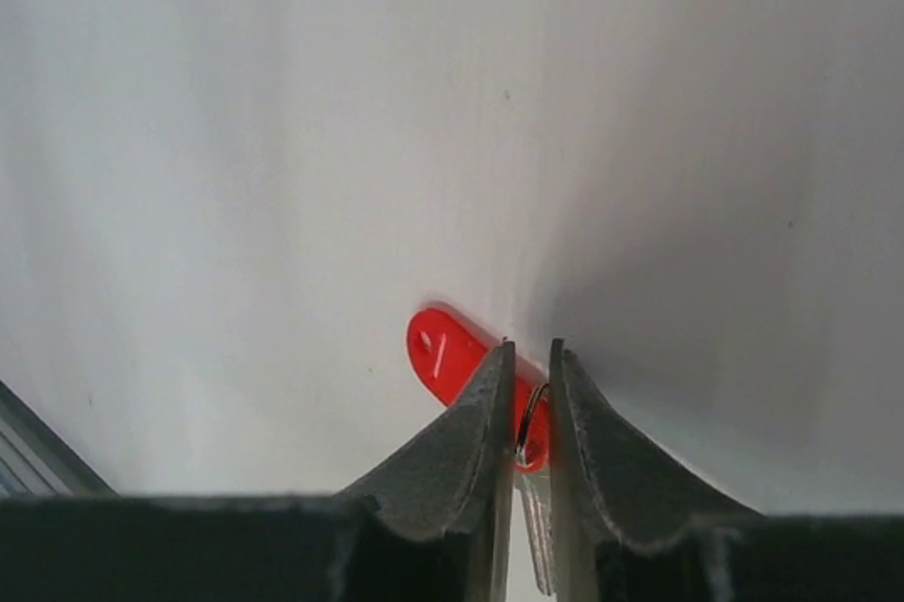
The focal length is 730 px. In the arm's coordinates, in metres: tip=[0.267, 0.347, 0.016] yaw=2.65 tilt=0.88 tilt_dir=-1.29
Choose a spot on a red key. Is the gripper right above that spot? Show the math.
Red key: pixel (446, 345)
Going straight down, the gripper lands at: (552, 355)
Error right in the image ≈ -0.029 m
Error up in the image ≈ -0.004 m
Image right, in the arm's axes = (cos(yaw), sin(yaw)) = (cos(2.65), sin(2.65)) = (-0.882, 0.472)
Image up, in the arm's axes = (-sin(yaw), cos(yaw)) = (-0.472, -0.882)
Move = error right * image right + error up * image up = -0.029 * (-0.882, 0.472) + (-0.004) * (-0.472, -0.882) = (0.027, -0.010) m
Goal = tip + move = (0.267, 0.347) + (0.027, -0.010) = (0.294, 0.337) m
Length of the move = sqrt(0.027^2 + (-0.010)^2) = 0.029 m
Lined up (within 0.02 m)? 0.029 >= 0.02, so no
